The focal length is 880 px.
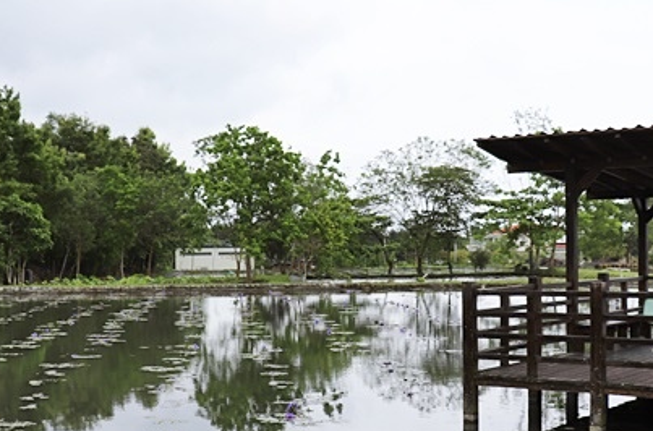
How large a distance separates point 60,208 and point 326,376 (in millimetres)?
30111

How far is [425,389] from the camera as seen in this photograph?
33.8 feet

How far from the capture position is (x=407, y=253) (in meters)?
47.9

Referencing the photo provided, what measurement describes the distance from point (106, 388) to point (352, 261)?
115ft

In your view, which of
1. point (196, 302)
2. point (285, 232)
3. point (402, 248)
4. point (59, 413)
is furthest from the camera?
point (402, 248)

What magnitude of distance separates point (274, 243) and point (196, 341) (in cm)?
2817

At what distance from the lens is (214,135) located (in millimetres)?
38365

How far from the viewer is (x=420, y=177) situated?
42.4 meters

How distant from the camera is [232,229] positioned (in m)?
39.6

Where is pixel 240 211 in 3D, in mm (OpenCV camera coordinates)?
(-3615, -153, 37129)

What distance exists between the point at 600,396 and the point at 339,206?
3321cm

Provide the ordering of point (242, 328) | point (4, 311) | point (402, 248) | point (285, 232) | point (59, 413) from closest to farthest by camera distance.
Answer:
1. point (59, 413)
2. point (242, 328)
3. point (4, 311)
4. point (285, 232)
5. point (402, 248)

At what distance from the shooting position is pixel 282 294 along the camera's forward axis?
31.9 m

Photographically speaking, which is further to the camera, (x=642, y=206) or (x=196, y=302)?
(x=196, y=302)

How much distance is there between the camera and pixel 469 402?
7739 millimetres

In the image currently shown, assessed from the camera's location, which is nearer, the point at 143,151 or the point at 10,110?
the point at 10,110

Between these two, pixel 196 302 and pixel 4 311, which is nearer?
pixel 4 311

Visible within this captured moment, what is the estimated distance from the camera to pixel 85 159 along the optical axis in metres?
47.5

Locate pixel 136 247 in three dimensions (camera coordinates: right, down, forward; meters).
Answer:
(-9.46, 1.59, 43.95)

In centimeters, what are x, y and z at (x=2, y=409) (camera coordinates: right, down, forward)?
(-334, 200, 900)

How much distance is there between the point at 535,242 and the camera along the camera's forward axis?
34.6m

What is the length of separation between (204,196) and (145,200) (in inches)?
182

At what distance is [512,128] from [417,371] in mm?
27485
